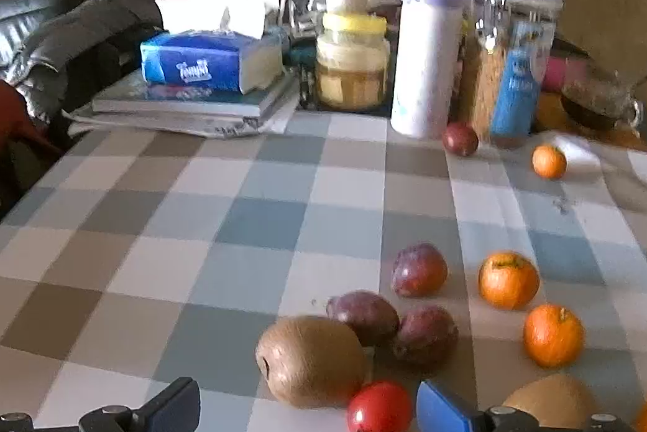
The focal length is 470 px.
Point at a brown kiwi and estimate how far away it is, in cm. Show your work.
Location: (309, 359)
Edges: (257, 365), (366, 357)
Apparent span = √((366 - 257)² + (365 - 357)²) = 109 px
True span ≈ 5.7 cm
Distance = focal length · true span / apparent span = 470 · 5.7 / 109 = 24.6 cm
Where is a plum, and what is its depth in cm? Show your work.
Location: (371, 317)
Edges: (341, 295), (391, 336)
Apparent span = √((391 - 341)² + (336 - 295)²) = 65 px
True span ≈ 3.7 cm
Distance = focal length · true span / apparent span = 470 · 3.7 / 65 = 26.8 cm
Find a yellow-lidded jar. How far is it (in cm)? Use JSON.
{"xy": [354, 50], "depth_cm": 48.6}
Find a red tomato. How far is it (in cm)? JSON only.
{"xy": [381, 409], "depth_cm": 21.7}
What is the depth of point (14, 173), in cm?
47.0
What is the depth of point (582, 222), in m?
0.387
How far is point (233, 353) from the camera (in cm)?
27.7
